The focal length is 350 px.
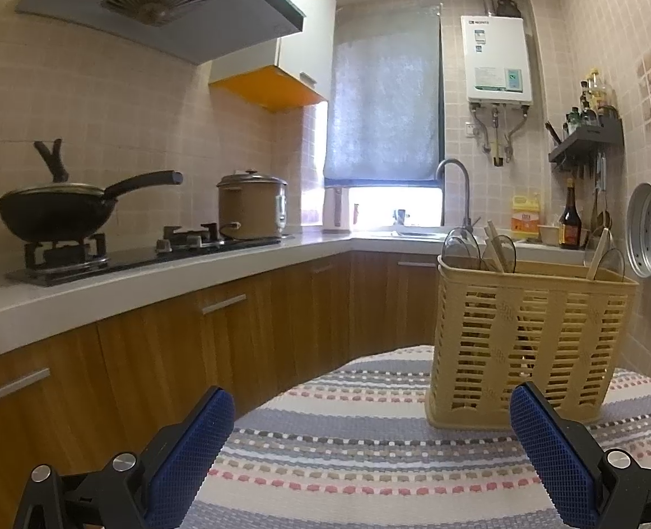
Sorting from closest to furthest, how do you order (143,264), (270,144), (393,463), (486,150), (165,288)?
(393,463) < (165,288) < (143,264) < (486,150) < (270,144)

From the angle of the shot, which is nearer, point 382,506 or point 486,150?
point 382,506

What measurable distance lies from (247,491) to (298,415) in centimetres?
10.7

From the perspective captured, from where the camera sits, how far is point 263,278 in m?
0.846

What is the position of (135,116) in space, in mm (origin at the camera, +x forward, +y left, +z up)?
(1019, 694, 533)

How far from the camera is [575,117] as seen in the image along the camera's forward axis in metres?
0.927

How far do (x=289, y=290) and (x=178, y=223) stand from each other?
624 mm

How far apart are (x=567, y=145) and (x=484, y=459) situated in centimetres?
125.2

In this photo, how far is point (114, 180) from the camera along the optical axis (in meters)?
0.987

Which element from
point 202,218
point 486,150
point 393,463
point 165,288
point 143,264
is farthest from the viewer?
point 486,150

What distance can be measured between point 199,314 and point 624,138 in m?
1.379

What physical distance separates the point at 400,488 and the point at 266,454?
0.110 m

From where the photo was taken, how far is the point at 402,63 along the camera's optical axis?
67.43 inches

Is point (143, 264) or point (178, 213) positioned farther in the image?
point (178, 213)

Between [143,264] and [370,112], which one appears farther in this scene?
[370,112]

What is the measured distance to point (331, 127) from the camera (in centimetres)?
192.0

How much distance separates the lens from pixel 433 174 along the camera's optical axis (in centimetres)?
173.8

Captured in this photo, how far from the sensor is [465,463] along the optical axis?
0.732 feet

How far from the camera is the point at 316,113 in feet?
5.993

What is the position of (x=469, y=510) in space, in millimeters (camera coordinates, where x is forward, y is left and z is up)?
(173, -91, -165)

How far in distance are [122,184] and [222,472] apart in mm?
563

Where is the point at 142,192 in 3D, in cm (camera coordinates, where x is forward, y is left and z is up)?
(109.9, 66.4, 26.5)

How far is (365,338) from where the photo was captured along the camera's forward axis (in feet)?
4.581
